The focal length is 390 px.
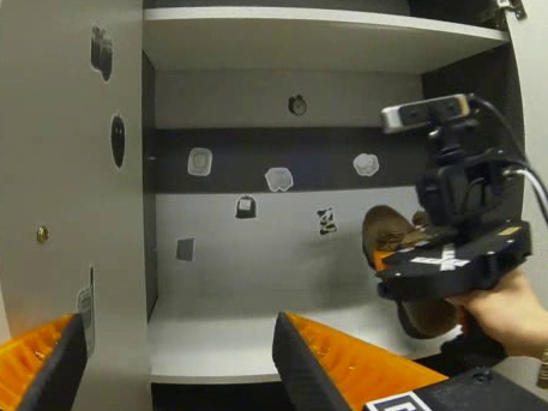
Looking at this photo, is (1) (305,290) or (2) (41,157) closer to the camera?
(2) (41,157)

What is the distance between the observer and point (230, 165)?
0.62 m

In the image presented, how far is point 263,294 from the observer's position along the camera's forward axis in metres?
0.66

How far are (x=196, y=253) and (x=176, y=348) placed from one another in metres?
0.20

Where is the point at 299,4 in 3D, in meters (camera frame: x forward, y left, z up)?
(0.597, -0.065, 0.397)

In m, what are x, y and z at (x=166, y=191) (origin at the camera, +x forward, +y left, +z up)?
(0.609, 0.176, 0.025)

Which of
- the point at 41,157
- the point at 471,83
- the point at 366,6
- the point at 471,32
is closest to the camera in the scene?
the point at 41,157

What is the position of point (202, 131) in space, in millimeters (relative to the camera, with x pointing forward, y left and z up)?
(604, 115, 137)

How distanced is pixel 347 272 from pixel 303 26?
47.5 cm

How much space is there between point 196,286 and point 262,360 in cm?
23.0

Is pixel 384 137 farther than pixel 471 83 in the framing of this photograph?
Yes

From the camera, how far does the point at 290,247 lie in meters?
0.66

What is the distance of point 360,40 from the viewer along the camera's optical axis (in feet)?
1.49

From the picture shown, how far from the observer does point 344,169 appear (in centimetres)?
66.0

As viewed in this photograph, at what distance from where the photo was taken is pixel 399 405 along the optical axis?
80 mm

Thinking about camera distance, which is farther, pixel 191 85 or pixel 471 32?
pixel 191 85

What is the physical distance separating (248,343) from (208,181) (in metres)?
0.30

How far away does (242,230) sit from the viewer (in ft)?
2.11

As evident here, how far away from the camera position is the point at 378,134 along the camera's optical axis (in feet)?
2.17

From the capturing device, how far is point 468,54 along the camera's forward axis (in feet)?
1.59

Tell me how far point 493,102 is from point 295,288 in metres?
0.47

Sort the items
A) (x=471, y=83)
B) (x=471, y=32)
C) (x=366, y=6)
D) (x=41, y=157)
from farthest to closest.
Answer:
(x=366, y=6) → (x=471, y=83) → (x=471, y=32) → (x=41, y=157)

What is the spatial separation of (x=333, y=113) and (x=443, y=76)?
0.691 ft
